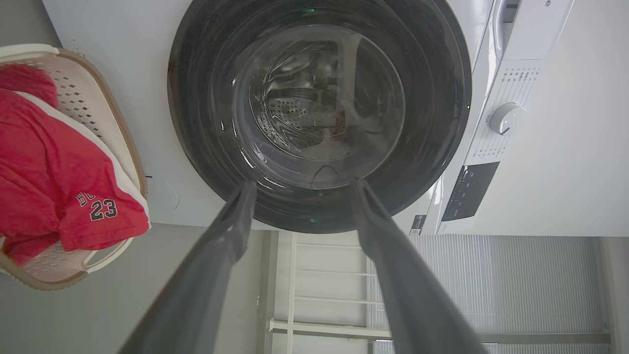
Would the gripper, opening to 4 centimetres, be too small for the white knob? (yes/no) yes
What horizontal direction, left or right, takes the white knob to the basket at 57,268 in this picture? left
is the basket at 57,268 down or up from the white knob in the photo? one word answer down
